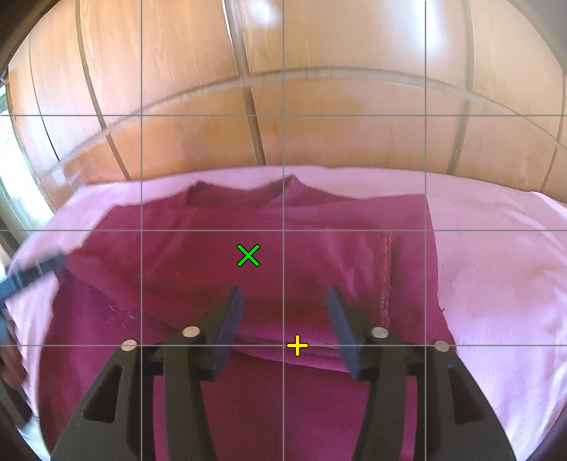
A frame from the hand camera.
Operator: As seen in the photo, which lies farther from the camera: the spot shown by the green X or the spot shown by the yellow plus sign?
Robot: The spot shown by the green X.
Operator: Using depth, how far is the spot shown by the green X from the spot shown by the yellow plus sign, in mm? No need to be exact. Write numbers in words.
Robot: Seventy-seven millimetres.
